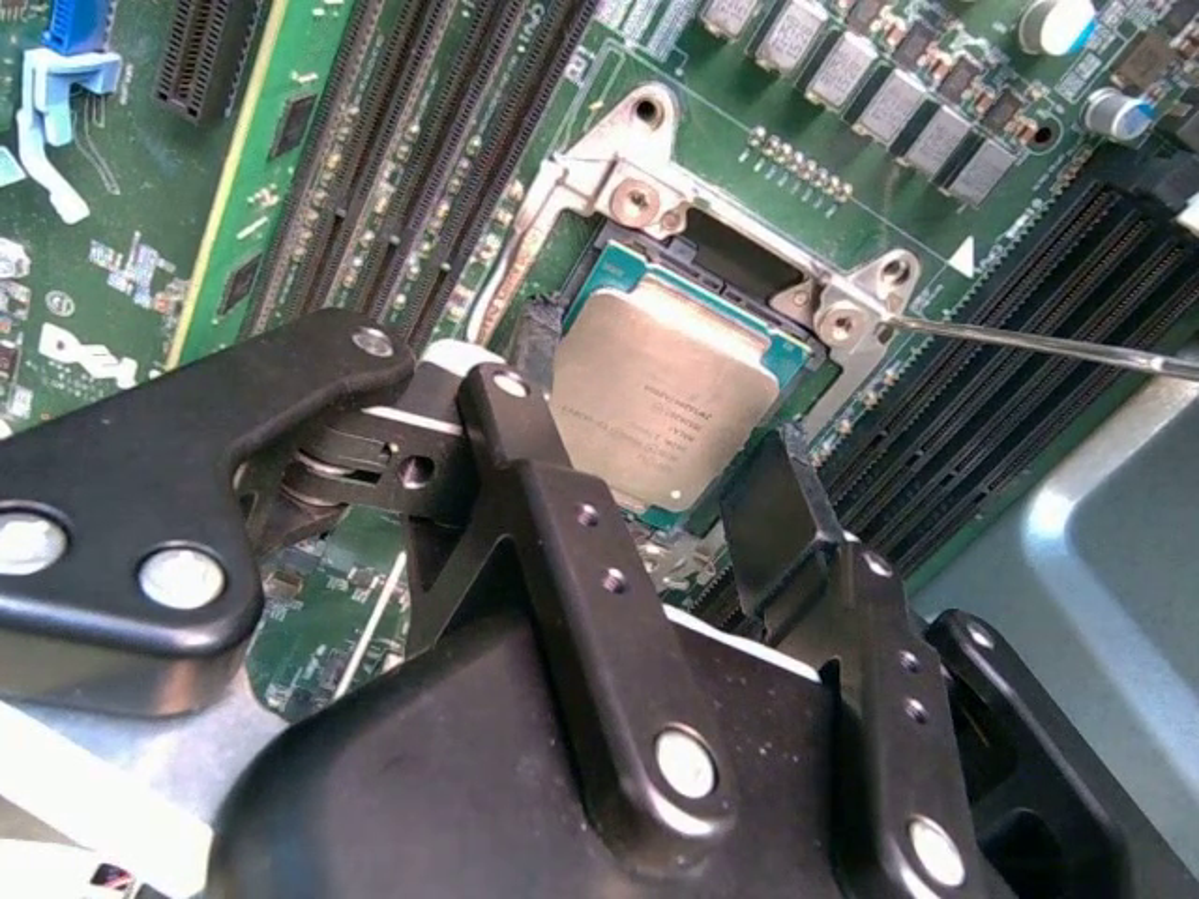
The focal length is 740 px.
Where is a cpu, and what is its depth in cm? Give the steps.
Pixel: (666, 394)
Edge pixels: (560, 340), (746, 442)
Size in the image = √((746 - 560)² + (442 - 340)²) = 212 px
True size ≈ 4.4 cm
Depth = focal length · true size / size in the image = 740 · 4.4 / 212 = 15.4 cm
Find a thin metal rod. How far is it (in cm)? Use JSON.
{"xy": [1050, 347], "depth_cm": 11.0}
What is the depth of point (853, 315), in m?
0.14
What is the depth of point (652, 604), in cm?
7.6
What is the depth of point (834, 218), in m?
0.14
